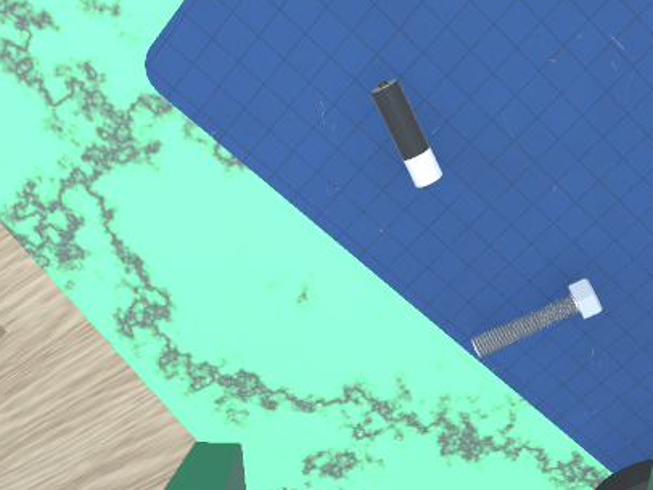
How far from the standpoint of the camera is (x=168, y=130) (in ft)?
1.150

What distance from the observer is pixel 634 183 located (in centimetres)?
33.9

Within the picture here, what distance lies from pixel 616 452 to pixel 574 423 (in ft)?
0.112

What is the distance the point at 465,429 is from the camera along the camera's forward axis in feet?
1.307

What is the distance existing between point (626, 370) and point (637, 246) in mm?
74

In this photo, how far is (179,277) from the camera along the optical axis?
378 mm

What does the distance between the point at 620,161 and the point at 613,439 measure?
0.548ft

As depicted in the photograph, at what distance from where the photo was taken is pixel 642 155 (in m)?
0.334

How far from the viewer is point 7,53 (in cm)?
34.4

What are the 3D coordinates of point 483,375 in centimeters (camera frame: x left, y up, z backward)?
(-8.9, -7.4, -38.5)

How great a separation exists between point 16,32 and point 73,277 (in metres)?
0.122

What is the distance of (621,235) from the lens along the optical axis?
349 mm

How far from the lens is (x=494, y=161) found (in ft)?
1.120

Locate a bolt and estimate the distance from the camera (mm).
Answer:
(541, 318), 355 mm

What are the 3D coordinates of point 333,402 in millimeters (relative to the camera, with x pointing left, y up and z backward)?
(-4, -91, -398)

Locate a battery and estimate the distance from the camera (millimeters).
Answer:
(406, 132), 326 millimeters
